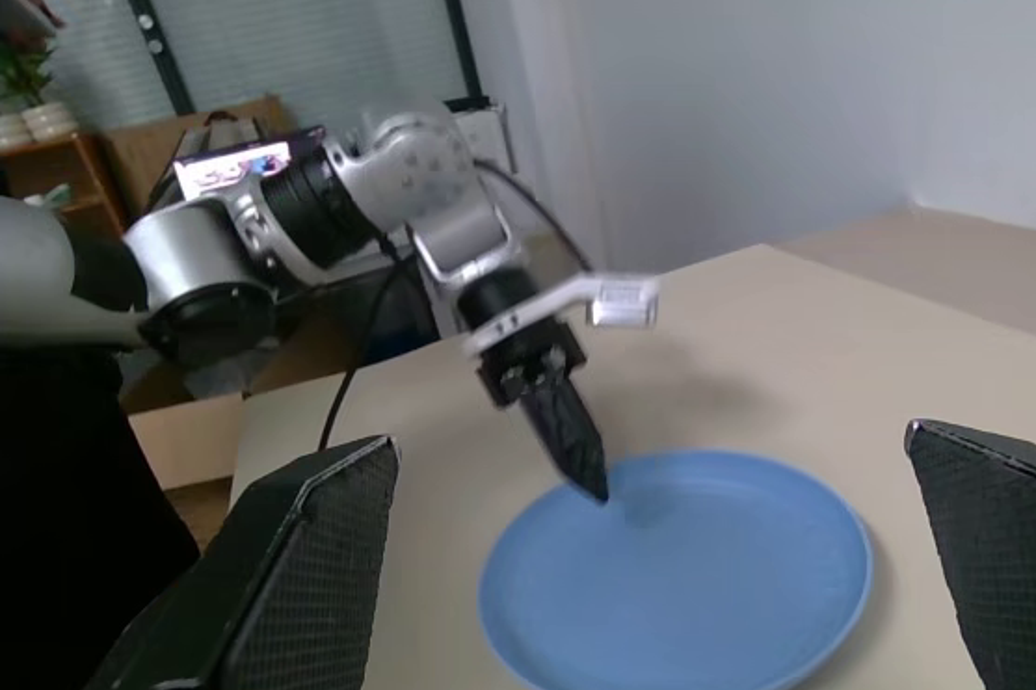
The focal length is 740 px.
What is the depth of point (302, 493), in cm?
7.3
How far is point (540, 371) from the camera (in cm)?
40.7
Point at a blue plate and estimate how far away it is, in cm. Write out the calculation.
Pixel: (705, 586)
Opposite edges: (478, 587), (869, 587)
Size in pixels = 869 - 478 = 391 px
Physical size ~ 18.1 cm
Distance from the camera = focal length * physical size / size in pixels = 740 * 18.1 / 391 = 34.3 cm
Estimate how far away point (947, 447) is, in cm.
9.1
